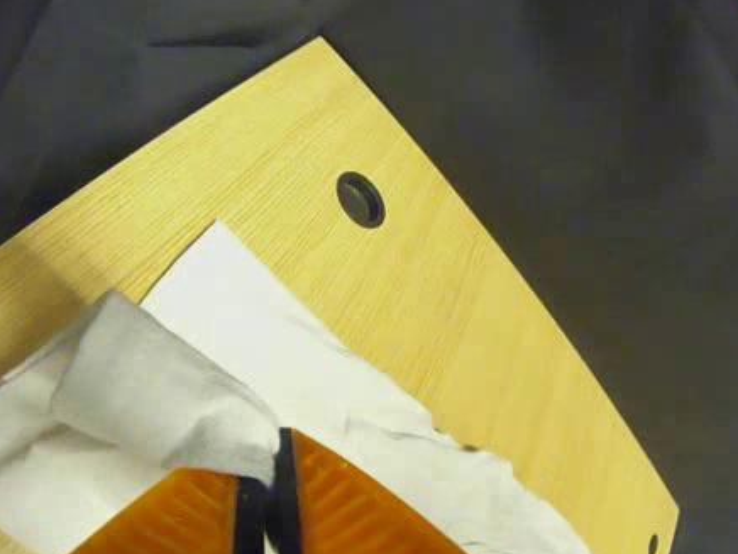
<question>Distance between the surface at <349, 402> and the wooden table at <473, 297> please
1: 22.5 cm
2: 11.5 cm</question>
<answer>1</answer>
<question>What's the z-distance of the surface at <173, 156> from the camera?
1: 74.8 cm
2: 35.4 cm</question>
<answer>2</answer>
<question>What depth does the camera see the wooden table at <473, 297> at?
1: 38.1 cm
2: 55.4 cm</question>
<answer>2</answer>
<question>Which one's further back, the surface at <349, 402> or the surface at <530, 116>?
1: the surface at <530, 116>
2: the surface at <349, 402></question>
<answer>1</answer>
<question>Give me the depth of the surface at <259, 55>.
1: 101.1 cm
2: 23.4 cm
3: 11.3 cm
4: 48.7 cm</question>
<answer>4</answer>
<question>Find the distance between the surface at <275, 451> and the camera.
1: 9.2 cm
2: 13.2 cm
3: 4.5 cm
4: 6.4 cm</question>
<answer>2</answer>
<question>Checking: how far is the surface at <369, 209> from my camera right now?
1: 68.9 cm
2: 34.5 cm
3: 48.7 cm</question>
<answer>3</answer>
